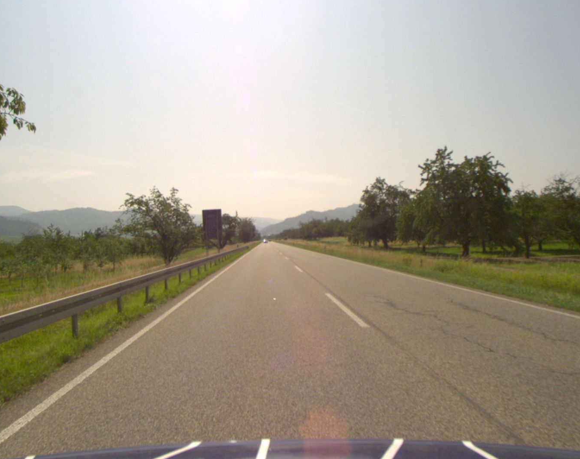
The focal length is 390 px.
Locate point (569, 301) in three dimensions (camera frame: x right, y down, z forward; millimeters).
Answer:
(6879, 1784, 10094)

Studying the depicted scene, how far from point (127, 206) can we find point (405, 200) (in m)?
47.6

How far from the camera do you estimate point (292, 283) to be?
14.5 meters

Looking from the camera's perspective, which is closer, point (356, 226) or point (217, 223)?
point (217, 223)

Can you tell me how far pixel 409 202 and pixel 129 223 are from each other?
39.5 m

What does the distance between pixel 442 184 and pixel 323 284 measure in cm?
3062

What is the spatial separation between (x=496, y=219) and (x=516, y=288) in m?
31.2

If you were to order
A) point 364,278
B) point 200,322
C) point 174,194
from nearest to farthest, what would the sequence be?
point 200,322 → point 364,278 → point 174,194

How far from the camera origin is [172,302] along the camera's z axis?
10.6 m

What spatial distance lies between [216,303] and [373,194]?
58.1 metres

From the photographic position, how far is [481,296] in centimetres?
1068

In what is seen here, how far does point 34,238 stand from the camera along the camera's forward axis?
192ft

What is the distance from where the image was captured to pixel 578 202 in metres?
49.8

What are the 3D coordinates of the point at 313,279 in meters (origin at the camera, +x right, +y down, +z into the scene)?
(0.92, 2.01, 15.63)

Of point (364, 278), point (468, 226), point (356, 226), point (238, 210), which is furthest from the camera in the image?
point (356, 226)

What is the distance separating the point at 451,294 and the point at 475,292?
68cm

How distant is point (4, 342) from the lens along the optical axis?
448cm

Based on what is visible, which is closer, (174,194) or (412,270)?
(412,270)

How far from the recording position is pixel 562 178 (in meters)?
48.5

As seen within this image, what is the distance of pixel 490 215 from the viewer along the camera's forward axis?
39.0 m

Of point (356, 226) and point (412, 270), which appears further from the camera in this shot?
point (356, 226)

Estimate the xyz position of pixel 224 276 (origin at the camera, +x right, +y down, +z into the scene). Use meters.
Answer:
(-3.04, 2.18, 17.80)

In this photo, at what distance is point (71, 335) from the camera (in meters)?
7.47
